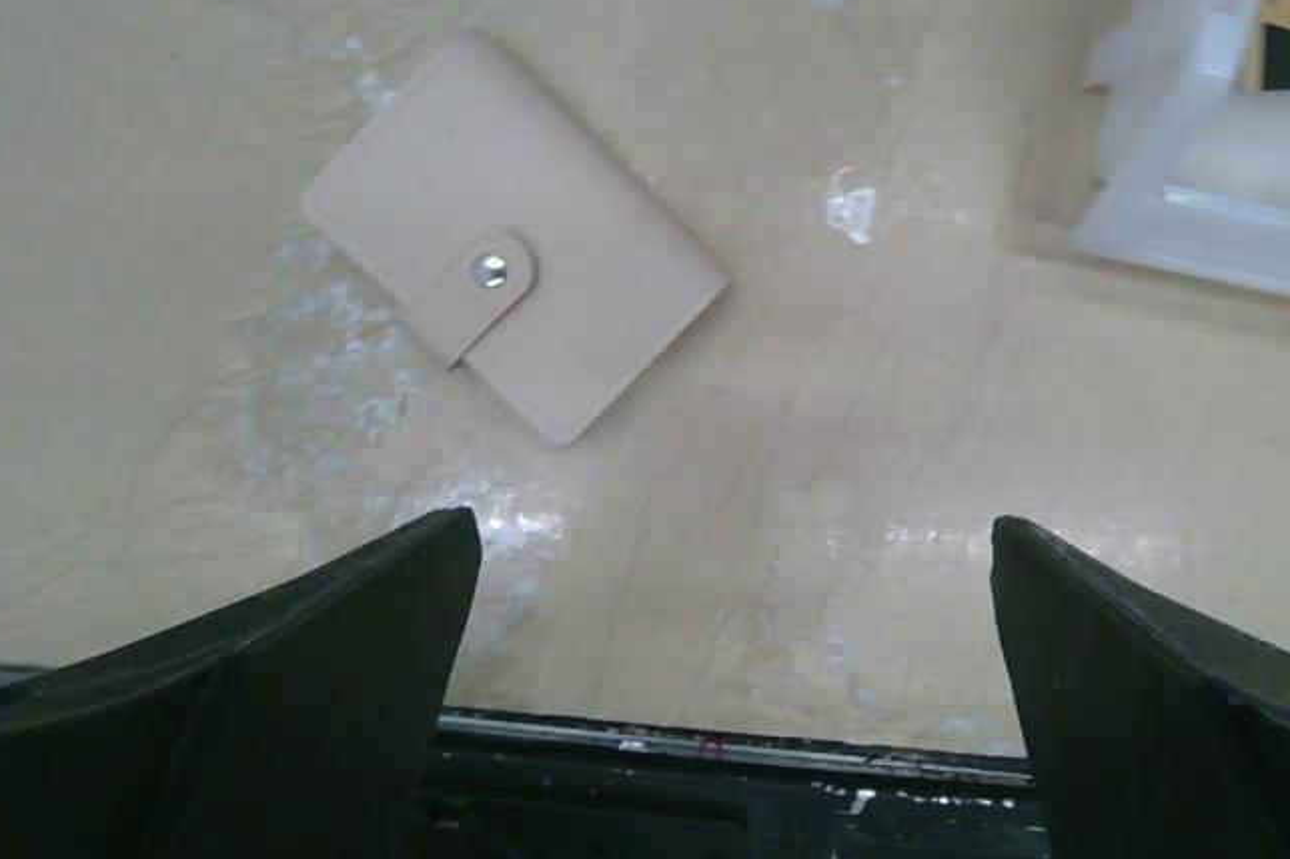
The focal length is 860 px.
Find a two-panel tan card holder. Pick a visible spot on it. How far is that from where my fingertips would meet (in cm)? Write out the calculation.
Where the fingertips would meet: at (730, 534), depth: about 14.8 cm
Two-panel tan card holder: at (535, 263), depth: about 25.1 cm
Forward = object depth - fingertip depth = 25.1 - 14.8 = 10.3 cm
Right of the fingertips: about -6.3 cm
Down from the fingertips: about -6.2 cm
Straight-line distance = sqrt(forward^2 + right^2 + down^2) = sqrt(10.3^2 + (-6.3)^2 + (-6.2)^2) = 13.6 cm
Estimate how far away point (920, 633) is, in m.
0.293
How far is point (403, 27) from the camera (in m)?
0.258
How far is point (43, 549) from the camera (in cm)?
27.9
